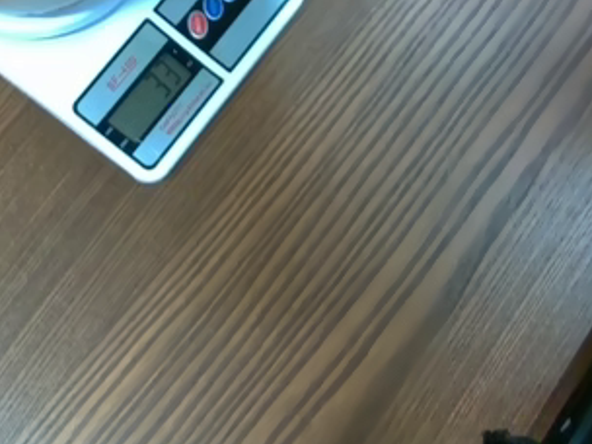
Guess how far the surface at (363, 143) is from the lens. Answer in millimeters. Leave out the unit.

383

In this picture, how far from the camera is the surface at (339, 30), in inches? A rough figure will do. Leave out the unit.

15

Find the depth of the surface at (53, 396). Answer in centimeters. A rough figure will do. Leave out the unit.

32

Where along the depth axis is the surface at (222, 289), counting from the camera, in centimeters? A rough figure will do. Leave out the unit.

35

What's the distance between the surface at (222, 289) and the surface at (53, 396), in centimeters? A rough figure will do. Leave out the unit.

11

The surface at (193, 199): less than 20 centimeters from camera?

No

